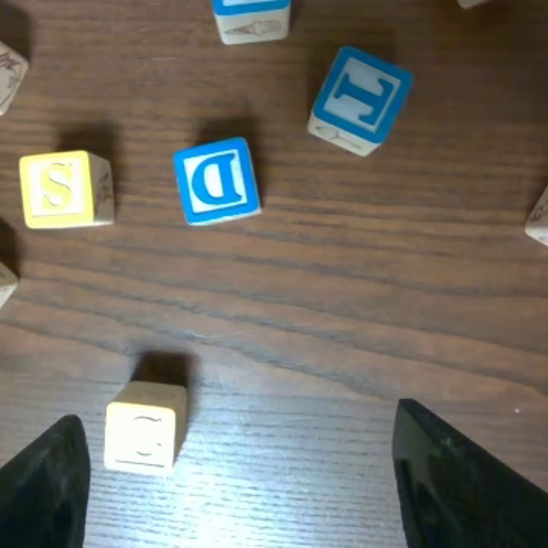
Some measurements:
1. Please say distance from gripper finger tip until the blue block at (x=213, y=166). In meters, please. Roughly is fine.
0.13 m.
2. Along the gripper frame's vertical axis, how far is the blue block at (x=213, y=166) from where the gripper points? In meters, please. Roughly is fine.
Up: 0.03 m.
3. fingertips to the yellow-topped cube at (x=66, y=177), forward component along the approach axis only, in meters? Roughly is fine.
0.13 m.
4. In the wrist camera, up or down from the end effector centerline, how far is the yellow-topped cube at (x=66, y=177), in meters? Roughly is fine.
Up: 0.02 m.
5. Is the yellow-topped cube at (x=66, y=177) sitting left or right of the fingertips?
Left.
